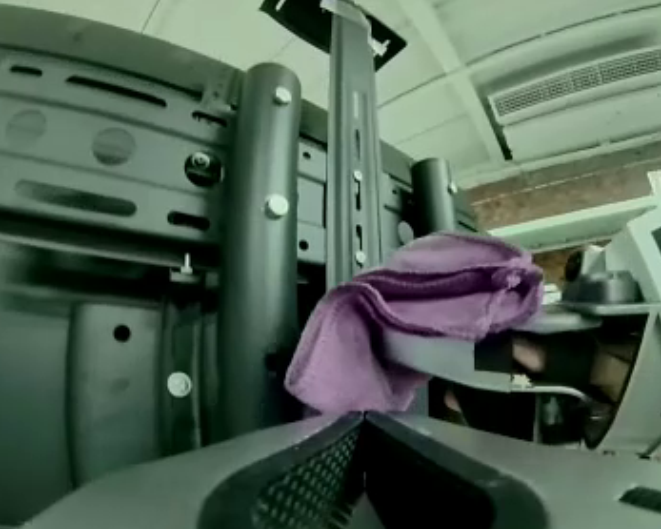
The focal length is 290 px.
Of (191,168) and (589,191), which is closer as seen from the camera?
(191,168)

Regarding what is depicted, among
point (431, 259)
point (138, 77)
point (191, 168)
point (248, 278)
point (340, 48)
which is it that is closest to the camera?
point (431, 259)

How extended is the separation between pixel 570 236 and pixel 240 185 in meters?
2.21

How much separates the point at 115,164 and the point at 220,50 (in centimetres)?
181.1

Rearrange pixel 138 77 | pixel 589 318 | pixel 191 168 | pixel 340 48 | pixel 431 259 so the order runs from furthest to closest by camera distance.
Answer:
pixel 340 48
pixel 138 77
pixel 191 168
pixel 431 259
pixel 589 318

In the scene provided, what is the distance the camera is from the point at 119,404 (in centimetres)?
17.6

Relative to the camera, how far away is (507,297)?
0.346 ft

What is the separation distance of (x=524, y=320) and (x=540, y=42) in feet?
6.54

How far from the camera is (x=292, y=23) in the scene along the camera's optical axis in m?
0.44

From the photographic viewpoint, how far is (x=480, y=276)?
0.368ft

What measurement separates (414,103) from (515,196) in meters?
1.11

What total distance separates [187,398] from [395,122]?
2.31m

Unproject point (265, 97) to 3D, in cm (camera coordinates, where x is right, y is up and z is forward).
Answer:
(-4.9, 12.4, 19.7)

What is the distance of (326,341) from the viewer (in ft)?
0.41

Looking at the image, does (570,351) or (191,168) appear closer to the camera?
(570,351)

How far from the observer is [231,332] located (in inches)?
6.08

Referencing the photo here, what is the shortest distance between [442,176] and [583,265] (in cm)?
22.9

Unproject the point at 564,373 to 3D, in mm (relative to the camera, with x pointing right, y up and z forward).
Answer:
(97, -45, 93)

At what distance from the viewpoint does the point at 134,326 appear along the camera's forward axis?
19.9cm

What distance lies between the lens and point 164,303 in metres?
0.21

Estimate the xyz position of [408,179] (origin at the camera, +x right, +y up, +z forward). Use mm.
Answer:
(153, 169, 545)

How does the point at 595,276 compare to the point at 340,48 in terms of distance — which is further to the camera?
the point at 340,48

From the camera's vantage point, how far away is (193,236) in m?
0.20
